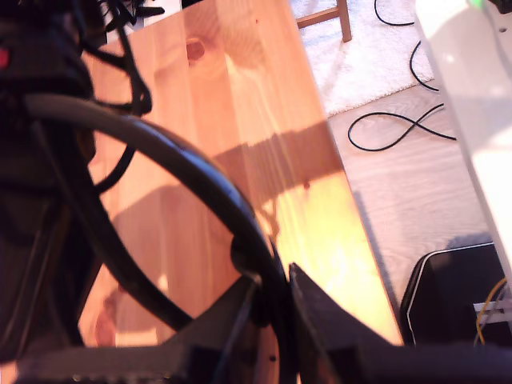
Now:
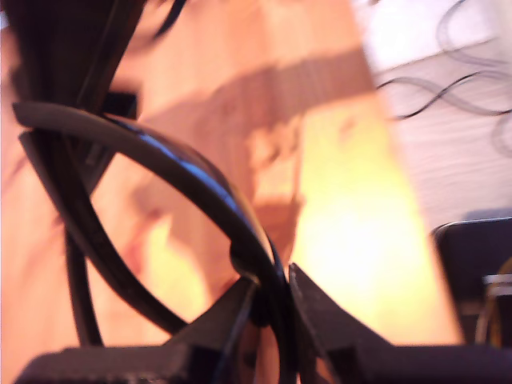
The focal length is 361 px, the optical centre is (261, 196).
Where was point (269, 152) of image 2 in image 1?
hidden
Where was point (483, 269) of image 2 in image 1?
[472, 297]
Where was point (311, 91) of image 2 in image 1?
[271, 155]
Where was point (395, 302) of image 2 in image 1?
hidden
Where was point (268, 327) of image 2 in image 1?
on the gripper
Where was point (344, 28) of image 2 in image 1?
[298, 94]
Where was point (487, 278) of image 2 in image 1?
[476, 305]
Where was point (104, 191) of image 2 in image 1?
hidden
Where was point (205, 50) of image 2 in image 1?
[171, 119]
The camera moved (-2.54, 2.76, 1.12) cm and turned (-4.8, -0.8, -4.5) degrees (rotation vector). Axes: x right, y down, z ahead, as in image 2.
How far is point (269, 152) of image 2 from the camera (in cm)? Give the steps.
In image 1: hidden, so can't triangulate
Depth ≈ 30.8 cm
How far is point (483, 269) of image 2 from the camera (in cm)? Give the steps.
In image 1: (472, 297)
Lens distortion: small
Corrected for the turn = (472, 297) rotated by (4.8, 0.8, 4.5) degrees = (467, 282)
Disparity in x = 467 - 483 = -16 px
Pixels from centre = 467 - 261 = 206 px
Depth = (focal length * move right - pixels from centre * move ahead) / disparity = (361 * (-2.54) - 206 * 1.12) / (-16) = (-916.94 - 230.72) / (-16) = -1147.66 / (-16) = 71.7 cm
